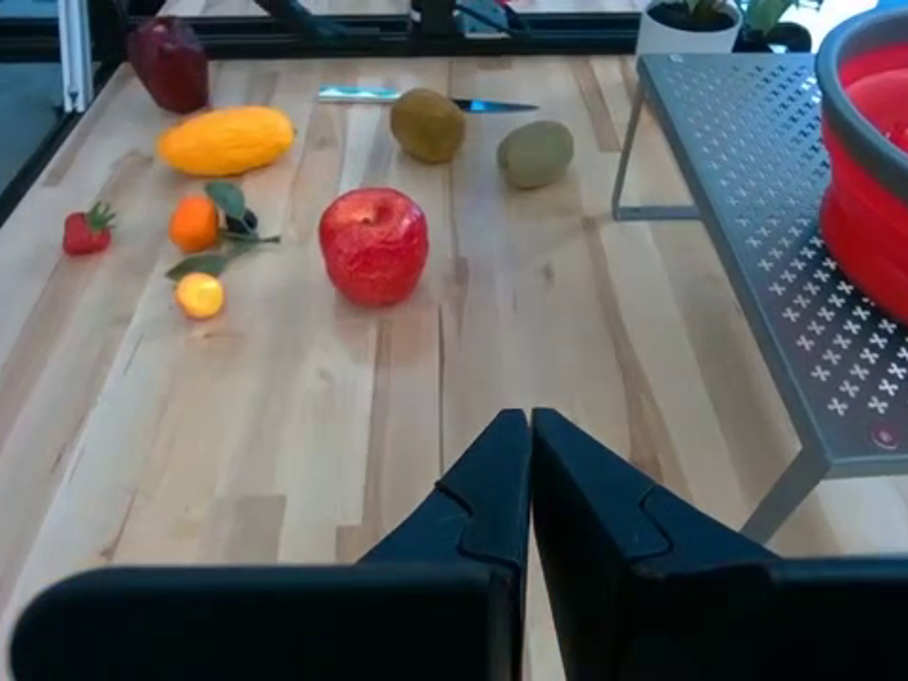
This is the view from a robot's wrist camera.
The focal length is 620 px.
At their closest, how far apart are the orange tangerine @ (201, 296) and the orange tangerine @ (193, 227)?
0.06 metres
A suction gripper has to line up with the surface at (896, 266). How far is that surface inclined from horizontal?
67 deg
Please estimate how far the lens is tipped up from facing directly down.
40 deg
